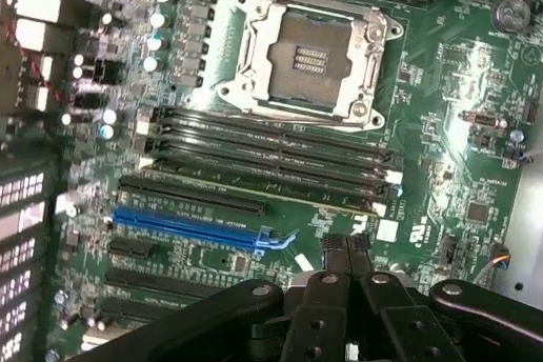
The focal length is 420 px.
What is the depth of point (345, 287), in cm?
10.6
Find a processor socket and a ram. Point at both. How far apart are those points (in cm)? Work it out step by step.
Processor socket: pixel (305, 61), depth ≈ 25.1 cm
Ram: pixel (267, 182), depth ≈ 25.3 cm
Gap in the image plane ≈ 7.7 cm
Depth gap = 25.3 − 25.1 = 0.2 cm
Distance = √(gap in the image plane² + depth gap²) = √(7.7² + 0.2²) = 7.7 cm
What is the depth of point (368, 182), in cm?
25.1
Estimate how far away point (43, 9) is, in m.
0.222
